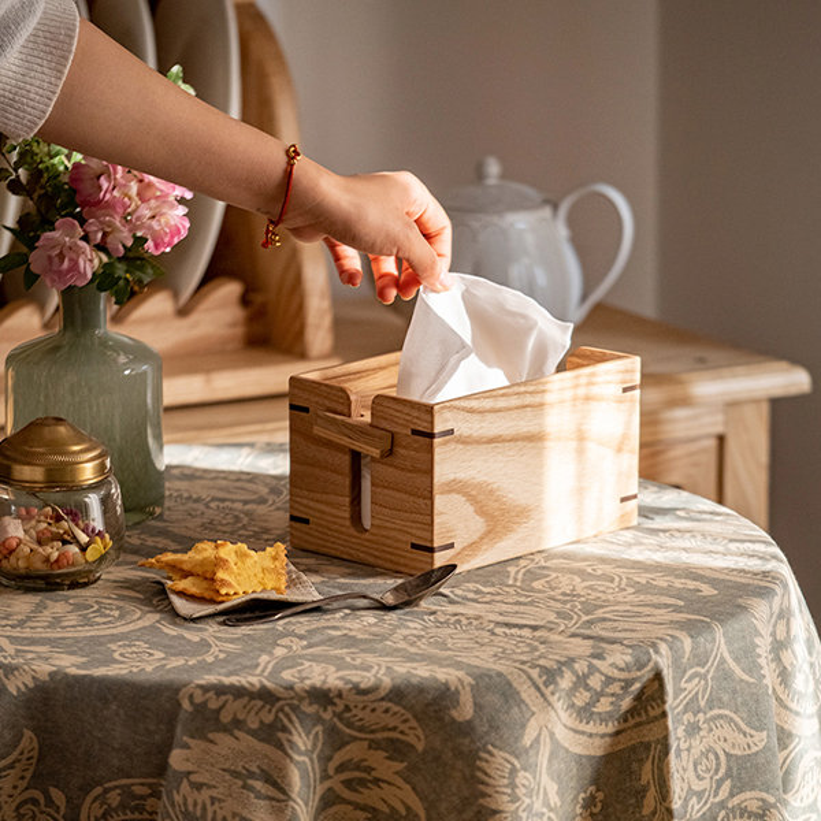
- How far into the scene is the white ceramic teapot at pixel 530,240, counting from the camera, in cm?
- Roughly 174.6 cm from the viewpoint.
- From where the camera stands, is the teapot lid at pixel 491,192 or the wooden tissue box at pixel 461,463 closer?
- The wooden tissue box is nearer.
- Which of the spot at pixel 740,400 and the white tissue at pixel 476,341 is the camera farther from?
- The spot at pixel 740,400 lies farther out.
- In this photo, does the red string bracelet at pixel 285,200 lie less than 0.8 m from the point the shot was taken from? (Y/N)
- N
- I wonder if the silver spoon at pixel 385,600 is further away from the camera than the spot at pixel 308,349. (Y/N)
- N
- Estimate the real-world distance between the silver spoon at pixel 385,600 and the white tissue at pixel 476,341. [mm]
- ~196 mm
